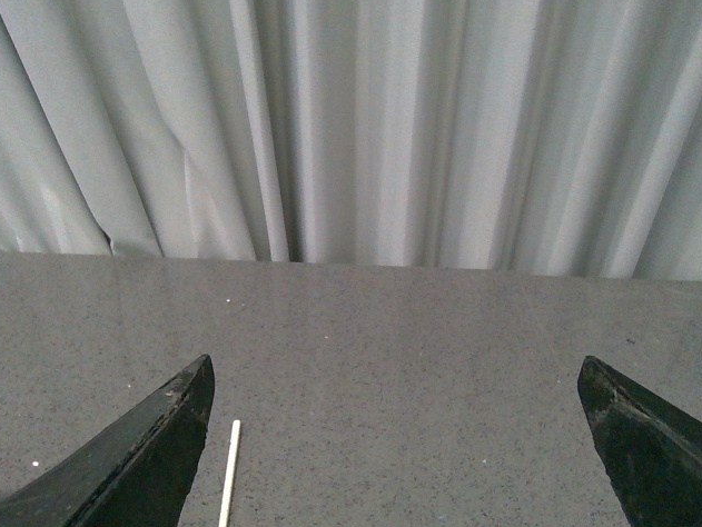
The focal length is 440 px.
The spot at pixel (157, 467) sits 8 cm from the camera.
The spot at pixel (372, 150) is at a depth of 65 cm.
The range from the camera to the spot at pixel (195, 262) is 71 cm.
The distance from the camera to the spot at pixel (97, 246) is 74 cm.
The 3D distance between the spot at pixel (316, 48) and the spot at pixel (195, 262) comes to 37 cm.
